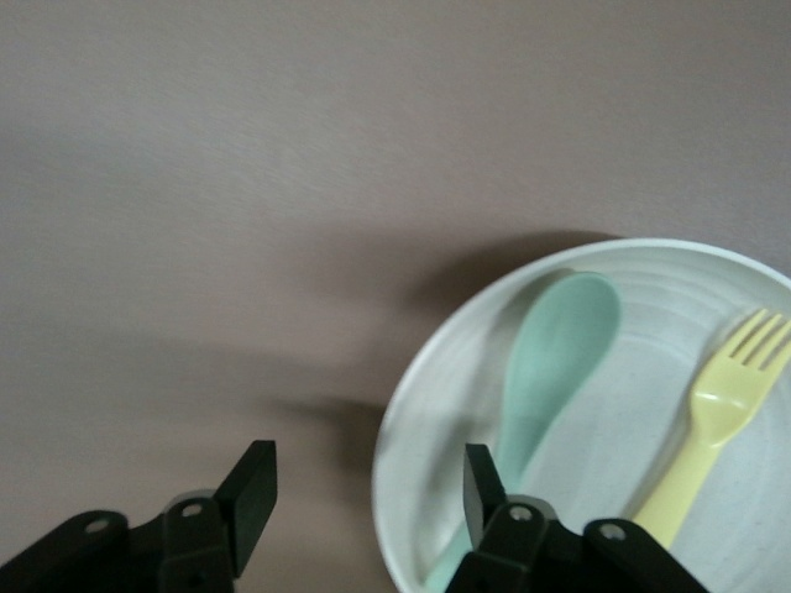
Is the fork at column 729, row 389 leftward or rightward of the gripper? right
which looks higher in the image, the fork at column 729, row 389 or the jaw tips the fork at column 729, row 389
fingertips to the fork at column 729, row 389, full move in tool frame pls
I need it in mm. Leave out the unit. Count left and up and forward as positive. (-149, 22, 37)
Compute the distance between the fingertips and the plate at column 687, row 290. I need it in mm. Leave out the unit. 149
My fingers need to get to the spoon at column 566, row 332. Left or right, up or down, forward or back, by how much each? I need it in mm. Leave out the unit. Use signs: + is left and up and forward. (-76, 48, 29)
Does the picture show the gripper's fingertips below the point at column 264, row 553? no
